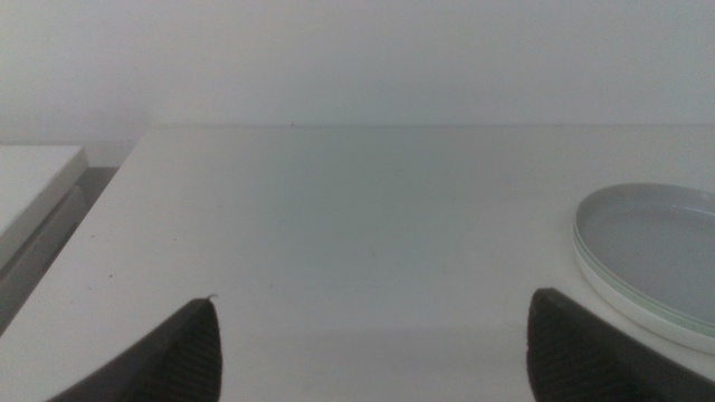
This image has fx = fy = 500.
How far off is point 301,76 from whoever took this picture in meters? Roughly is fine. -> 0.59 m
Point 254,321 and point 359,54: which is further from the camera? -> Point 359,54
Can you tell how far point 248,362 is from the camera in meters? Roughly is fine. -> 0.31 m
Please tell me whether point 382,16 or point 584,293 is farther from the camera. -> Point 382,16
